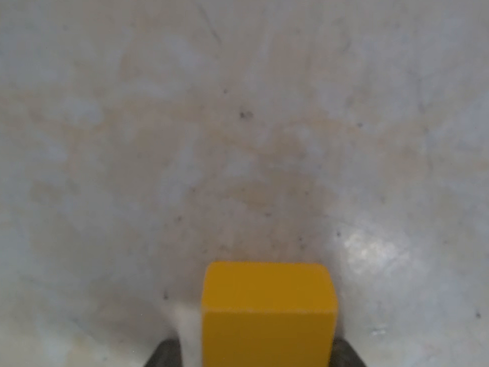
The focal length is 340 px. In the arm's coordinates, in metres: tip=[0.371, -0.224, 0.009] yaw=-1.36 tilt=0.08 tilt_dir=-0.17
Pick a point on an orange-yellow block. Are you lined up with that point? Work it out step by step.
Orange-yellow block: pixel (268, 303)
Where the gripper would land: (242, 346)
Gap right in the picture ≈ 0.005 m
Gap up in the picture ≈ 0.031 m
Picture right, in the arm's axes = (cos(yaw), sin(yaw)) = (cos(-1.36), sin(-1.36)) = (0.209, -0.978)
Picture up, in the arm's axes = (-sin(yaw), cos(yaw)) = (0.978, 0.209)
Move = gap right · picture right + gap up · picture up = 0.005 · (0.209, -0.978) + 0.031 · (0.978, 0.209) = (0.031, 0.002) m
Goal = tip + move = (0.371, -0.224) + (0.031, 0.002) = (0.402, -0.222) m
Distance to move = √(0.031² + 0.002²) = 0.031 m
Lined up (within 0.02 m)? 0.031 ≥ 0.02, so no
